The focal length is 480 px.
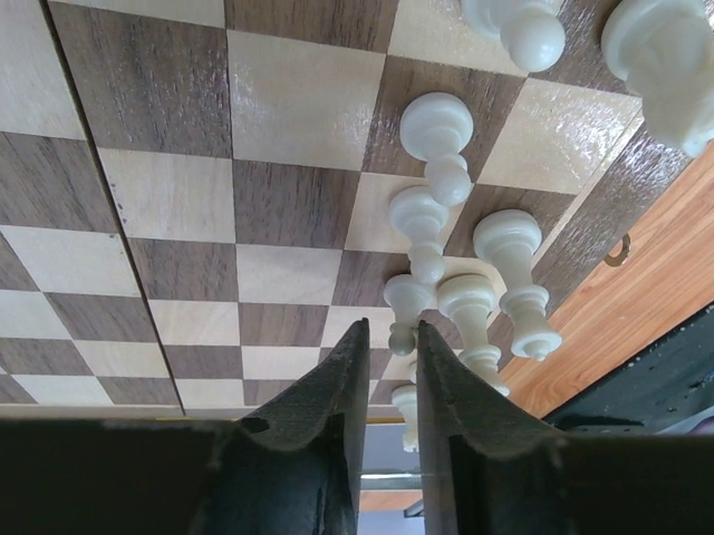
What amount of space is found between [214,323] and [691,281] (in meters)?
0.208

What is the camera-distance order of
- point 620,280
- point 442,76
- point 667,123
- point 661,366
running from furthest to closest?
1. point 661,366
2. point 620,280
3. point 442,76
4. point 667,123

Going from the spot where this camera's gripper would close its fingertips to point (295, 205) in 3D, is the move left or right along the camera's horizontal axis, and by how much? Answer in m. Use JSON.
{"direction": "left", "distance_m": 0.027}

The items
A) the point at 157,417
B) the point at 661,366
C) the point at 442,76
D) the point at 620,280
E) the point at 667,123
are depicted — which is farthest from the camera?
the point at 661,366

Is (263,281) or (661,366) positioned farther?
(661,366)

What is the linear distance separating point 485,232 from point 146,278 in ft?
0.329

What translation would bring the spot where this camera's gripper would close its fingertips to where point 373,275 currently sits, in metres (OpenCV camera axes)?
(-0.006, -0.016, 0.003)

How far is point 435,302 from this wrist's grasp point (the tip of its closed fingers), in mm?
26

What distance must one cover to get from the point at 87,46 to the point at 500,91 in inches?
3.11

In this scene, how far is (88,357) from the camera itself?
0.617 feet

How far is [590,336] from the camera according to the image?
0.249m

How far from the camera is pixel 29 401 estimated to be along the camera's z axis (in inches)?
8.62

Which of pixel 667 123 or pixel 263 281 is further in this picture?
pixel 263 281

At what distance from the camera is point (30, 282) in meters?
0.148

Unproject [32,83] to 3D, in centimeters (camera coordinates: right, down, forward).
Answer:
(-6.1, -3.5, 9.6)

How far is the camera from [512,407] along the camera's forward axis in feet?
0.270

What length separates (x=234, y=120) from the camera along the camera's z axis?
104 mm

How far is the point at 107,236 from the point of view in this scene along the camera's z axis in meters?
0.133

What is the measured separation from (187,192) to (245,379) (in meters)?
0.112

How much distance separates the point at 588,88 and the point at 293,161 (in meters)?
0.067

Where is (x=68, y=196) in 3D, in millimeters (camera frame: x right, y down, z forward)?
(-68, -17, 120)

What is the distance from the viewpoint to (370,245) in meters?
0.140

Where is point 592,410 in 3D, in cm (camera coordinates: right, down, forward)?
(17.7, 10.7, 34.5)

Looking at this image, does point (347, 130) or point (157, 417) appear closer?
point (347, 130)

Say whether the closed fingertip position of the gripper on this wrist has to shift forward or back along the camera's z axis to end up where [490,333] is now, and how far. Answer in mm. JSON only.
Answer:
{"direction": "forward", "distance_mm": 42}

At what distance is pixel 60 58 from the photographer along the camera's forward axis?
3.64 inches

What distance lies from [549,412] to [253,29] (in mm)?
346
